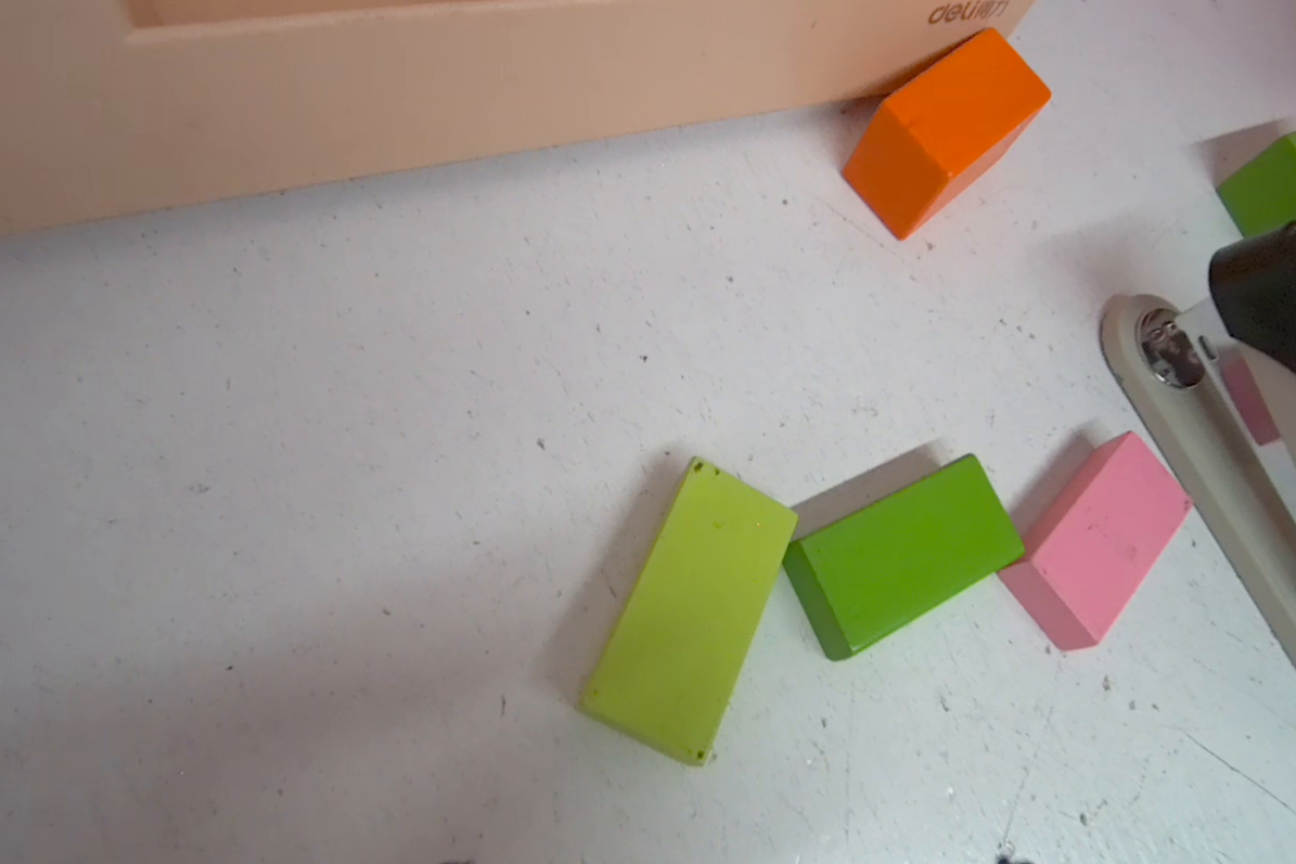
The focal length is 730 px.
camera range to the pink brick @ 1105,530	20 centimetres
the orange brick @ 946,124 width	3 centimetres
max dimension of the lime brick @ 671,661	6 centimetres
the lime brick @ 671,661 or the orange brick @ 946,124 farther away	The orange brick
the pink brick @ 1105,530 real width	3 centimetres
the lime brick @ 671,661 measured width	3 centimetres
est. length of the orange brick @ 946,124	6 centimetres
